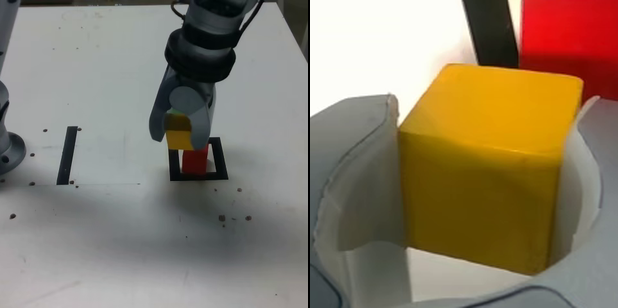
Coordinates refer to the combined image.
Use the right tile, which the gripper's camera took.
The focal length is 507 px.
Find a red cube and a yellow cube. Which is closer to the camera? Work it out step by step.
Red cube: pixel (588, 25), depth ≈ 16.0 cm
Yellow cube: pixel (486, 166), depth ≈ 11.1 cm
Compare the depths: 11.1 < 16.0
Closer to the camera: yellow cube
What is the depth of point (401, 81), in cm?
23.6
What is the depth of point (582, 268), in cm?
6.5
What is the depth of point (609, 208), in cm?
7.4
